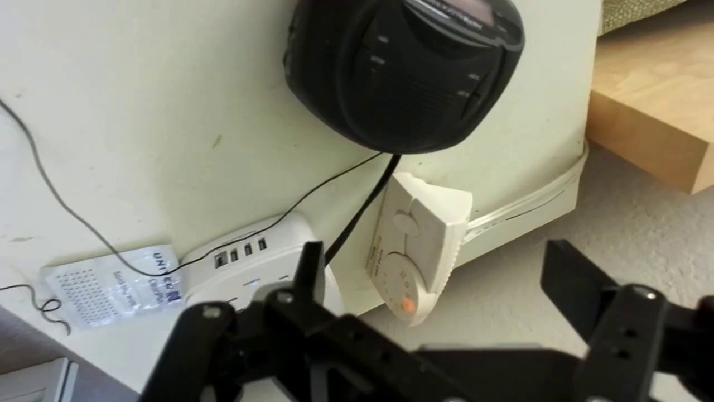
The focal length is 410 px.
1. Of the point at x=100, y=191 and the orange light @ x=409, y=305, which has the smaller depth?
the point at x=100, y=191
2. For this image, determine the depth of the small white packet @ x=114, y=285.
28.7 cm
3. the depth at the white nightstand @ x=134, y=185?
25.5 cm
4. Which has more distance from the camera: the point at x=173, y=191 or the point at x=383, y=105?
the point at x=173, y=191
